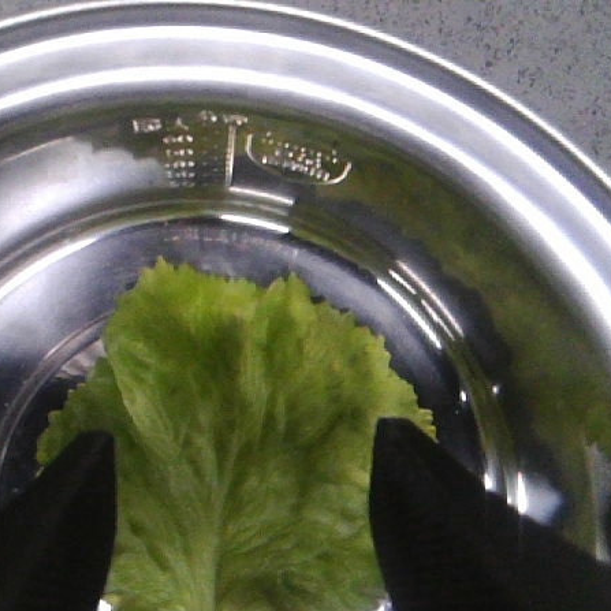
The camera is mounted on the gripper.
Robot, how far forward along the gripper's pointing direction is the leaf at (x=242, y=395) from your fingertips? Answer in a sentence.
In the gripper's forward direction, the gap from the tips to the leaf at (x=242, y=395) measures 3.3 cm.
